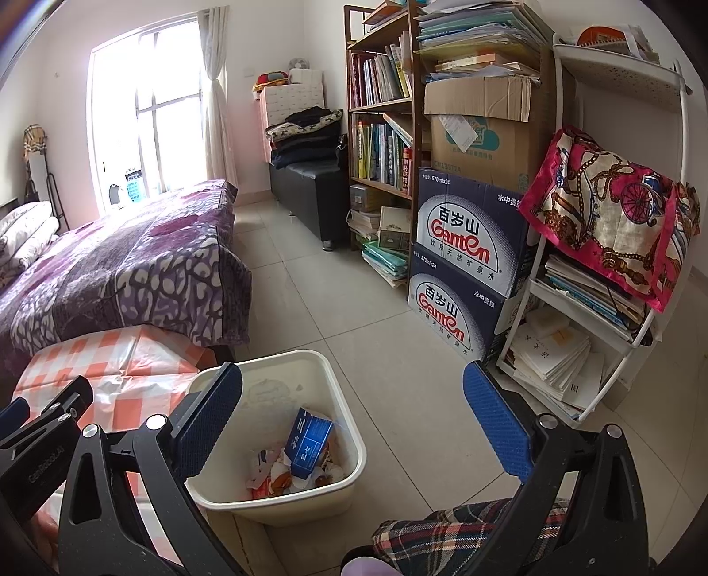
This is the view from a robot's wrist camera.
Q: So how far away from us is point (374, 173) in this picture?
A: 103.1 cm.
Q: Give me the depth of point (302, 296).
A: Close to 100.6 cm.
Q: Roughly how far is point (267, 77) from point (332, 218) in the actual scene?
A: About 137.5 cm.
